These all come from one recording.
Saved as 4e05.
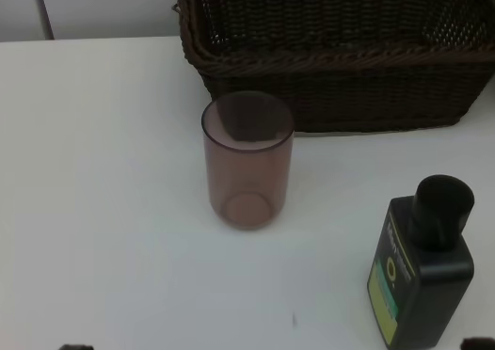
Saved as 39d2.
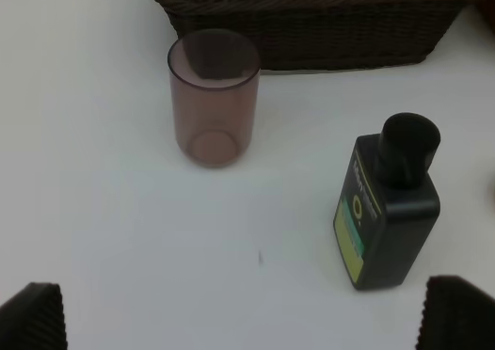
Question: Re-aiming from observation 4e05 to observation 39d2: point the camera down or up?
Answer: down

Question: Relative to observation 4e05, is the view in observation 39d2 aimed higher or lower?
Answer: lower

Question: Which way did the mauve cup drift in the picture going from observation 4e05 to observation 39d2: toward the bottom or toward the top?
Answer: toward the top

